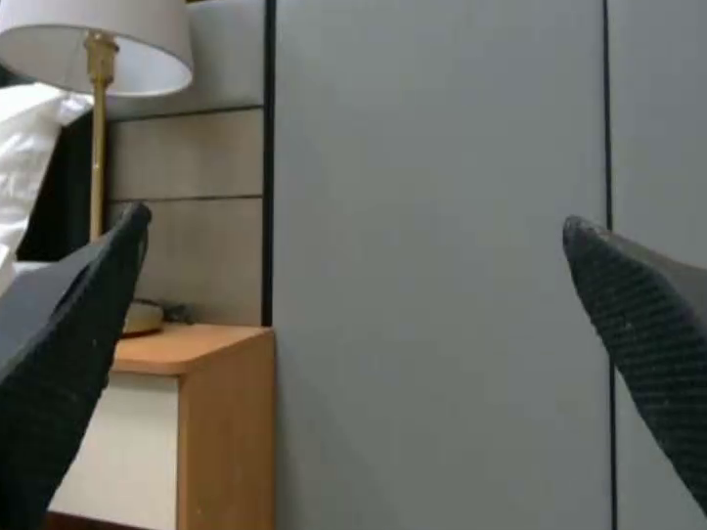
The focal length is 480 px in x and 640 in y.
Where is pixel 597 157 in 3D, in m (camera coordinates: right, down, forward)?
(0.381, -0.127, 0.764)

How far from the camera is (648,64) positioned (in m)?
0.72

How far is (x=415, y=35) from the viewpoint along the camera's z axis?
818 millimetres

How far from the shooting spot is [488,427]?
818 mm

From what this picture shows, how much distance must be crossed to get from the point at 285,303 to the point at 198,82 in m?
0.37

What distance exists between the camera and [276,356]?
87.9 cm

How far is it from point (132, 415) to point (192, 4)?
0.62 metres

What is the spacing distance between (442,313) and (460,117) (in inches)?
9.85

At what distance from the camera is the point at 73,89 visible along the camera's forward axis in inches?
33.05

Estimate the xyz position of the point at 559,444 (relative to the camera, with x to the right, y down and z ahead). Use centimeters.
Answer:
(32.9, 21.5, 79.4)

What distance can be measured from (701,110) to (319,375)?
0.67 m

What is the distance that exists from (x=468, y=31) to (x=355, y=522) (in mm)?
668

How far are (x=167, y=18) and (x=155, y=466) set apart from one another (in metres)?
0.50

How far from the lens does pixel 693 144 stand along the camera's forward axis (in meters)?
0.72

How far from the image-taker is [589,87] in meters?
0.76

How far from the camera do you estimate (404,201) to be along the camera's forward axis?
0.83 metres

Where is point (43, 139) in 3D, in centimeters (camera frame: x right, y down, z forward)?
(-59.2, -18.0, 86.1)

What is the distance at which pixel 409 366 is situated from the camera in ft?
2.76
